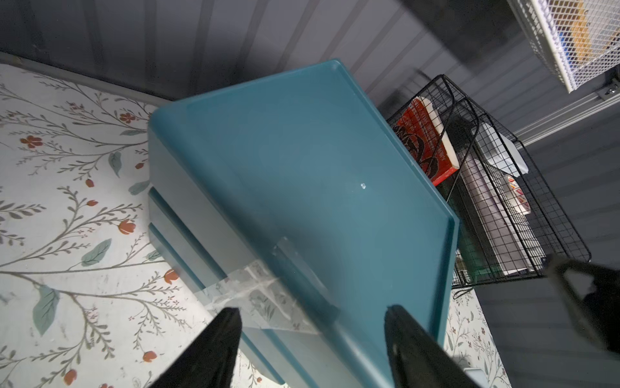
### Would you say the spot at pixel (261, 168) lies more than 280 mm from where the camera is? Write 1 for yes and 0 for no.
0

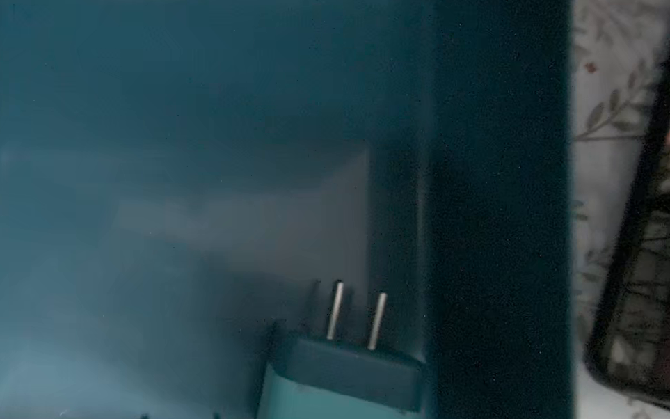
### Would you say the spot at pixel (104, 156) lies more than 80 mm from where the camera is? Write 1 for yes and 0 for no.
1

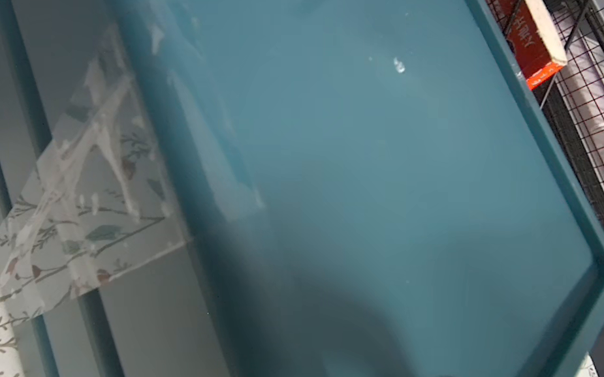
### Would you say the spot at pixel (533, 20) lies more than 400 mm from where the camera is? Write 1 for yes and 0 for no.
0

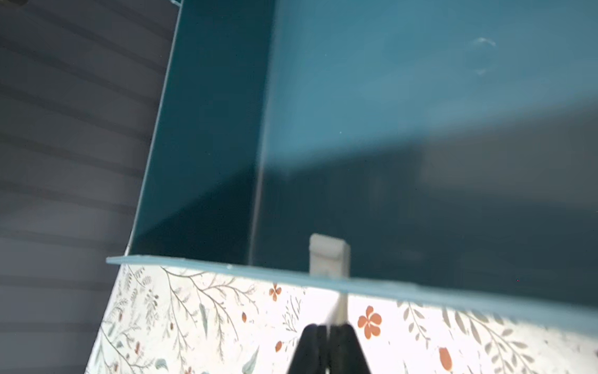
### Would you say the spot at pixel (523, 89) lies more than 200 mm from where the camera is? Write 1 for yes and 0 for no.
0

